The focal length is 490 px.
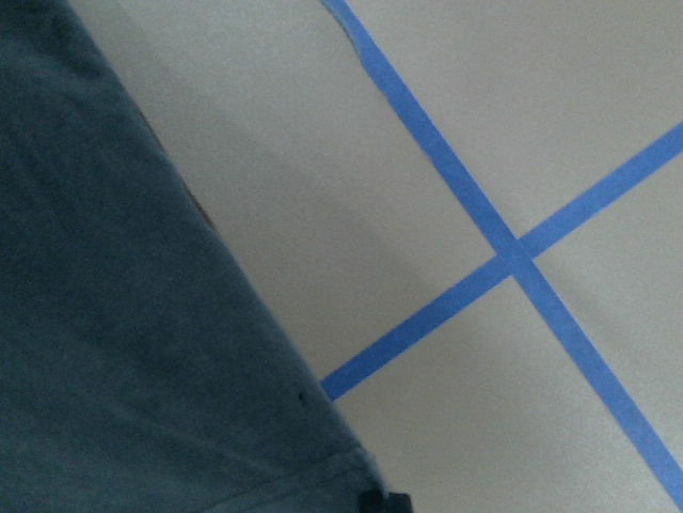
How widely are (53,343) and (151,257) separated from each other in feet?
0.157

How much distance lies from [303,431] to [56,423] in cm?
9.1

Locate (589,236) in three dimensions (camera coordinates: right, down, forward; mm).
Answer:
(100, -7, 201)

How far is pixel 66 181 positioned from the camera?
7.59 inches

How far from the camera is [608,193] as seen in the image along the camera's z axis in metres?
0.201

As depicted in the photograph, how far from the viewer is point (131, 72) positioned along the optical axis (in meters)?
0.207

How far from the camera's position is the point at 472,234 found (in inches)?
7.95

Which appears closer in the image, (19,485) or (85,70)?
(19,485)

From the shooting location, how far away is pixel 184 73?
0.678 feet

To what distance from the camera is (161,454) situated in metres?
0.177

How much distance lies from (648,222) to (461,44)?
0.106 m

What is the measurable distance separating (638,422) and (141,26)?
26.2cm

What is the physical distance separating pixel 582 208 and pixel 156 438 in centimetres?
18.7

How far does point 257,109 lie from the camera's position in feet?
0.674

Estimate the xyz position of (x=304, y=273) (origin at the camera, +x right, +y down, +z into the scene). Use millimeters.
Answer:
(-16, 7, 203)

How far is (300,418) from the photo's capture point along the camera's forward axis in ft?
0.579

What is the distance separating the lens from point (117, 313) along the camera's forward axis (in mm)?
186

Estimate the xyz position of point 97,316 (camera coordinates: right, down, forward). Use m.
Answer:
(-0.092, 0.023, 0.186)

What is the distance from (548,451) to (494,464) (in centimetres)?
2.2
